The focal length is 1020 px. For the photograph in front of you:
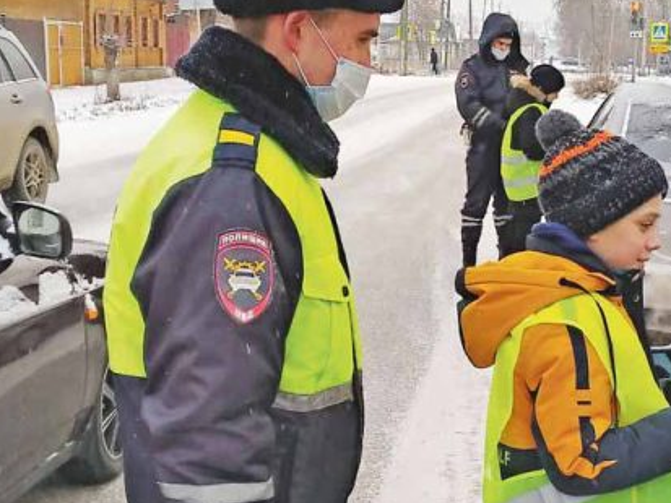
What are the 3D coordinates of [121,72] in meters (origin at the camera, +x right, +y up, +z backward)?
(-8.18, 6.90, -40.32)

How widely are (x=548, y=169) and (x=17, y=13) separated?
40989mm

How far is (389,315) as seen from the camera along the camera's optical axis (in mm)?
6963

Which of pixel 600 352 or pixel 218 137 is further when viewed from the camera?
pixel 600 352

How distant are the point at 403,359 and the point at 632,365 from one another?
162 inches

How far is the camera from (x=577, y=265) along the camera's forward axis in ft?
6.56

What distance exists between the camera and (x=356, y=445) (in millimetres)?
1695

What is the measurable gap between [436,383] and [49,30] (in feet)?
108

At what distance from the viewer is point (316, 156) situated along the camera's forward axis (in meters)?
1.60

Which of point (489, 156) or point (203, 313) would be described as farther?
point (489, 156)

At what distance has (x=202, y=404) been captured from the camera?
1404 millimetres

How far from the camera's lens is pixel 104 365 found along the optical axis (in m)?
3.96

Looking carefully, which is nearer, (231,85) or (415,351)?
(231,85)

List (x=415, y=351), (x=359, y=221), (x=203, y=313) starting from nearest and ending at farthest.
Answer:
1. (x=203, y=313)
2. (x=415, y=351)
3. (x=359, y=221)

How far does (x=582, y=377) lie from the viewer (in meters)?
1.81

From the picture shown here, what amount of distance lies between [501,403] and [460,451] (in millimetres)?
2642

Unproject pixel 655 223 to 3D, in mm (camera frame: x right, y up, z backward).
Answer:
(675, 61, -2101)

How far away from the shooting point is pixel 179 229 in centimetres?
146

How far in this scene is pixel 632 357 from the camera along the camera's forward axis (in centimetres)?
190

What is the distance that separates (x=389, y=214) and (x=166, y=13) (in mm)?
38086

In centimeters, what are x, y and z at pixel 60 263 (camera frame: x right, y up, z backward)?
(-98, -4, -379)

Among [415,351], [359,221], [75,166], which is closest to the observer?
[415,351]

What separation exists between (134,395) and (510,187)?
17.6 feet
